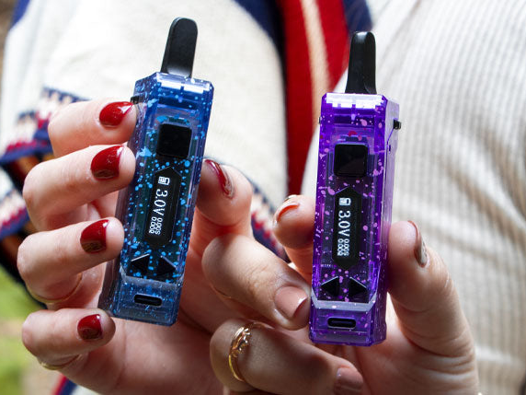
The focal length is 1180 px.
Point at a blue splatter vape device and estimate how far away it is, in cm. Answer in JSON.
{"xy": [159, 186], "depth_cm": 34.4}
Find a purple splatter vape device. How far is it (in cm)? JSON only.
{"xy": [353, 206], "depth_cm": 33.2}
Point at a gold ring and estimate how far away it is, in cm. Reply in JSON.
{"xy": [240, 347], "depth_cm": 37.0}
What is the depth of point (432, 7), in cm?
44.8
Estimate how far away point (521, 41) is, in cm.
43.6
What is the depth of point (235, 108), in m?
0.456
